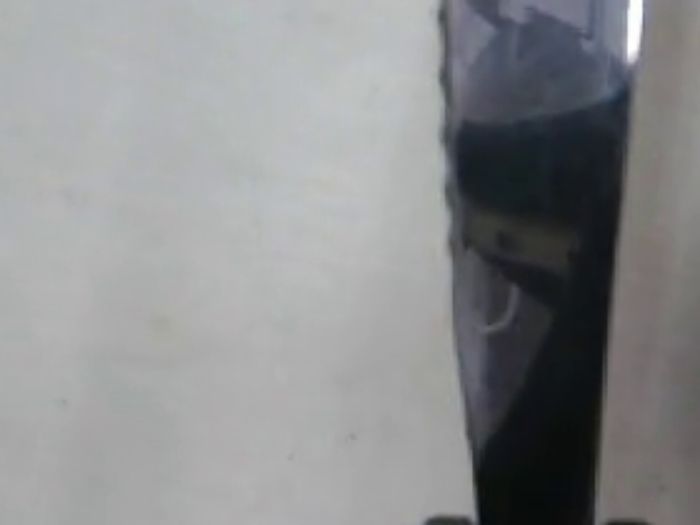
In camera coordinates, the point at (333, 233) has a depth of 5.5 inches.
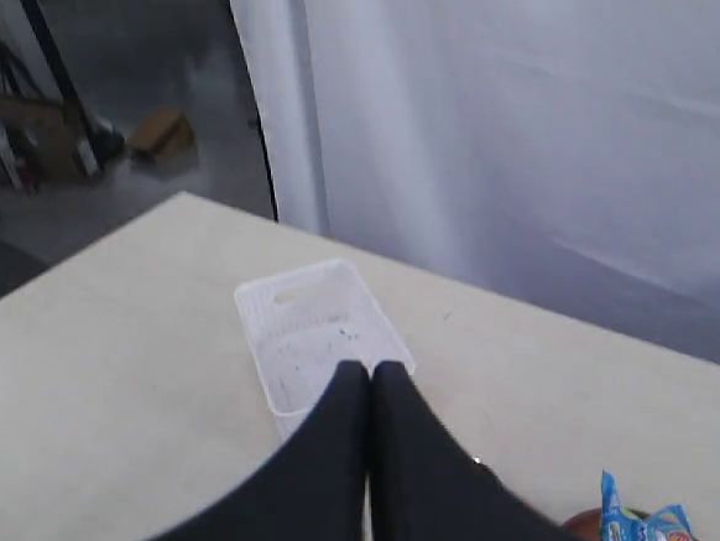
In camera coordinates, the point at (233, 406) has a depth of 27.7 inches.
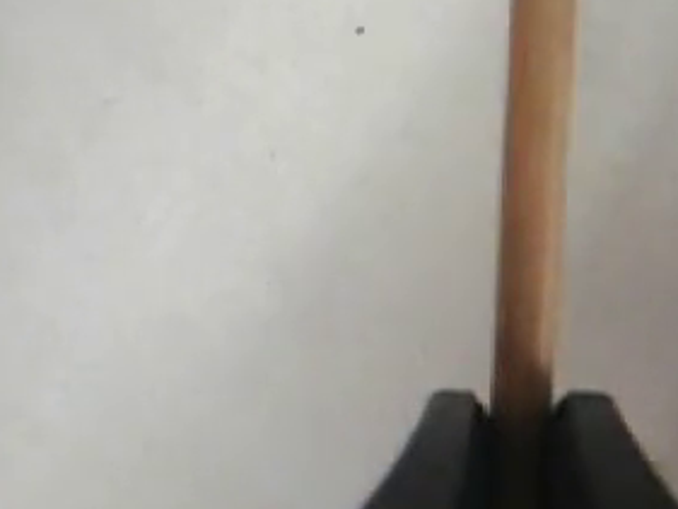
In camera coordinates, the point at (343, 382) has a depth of 8.6 inches.
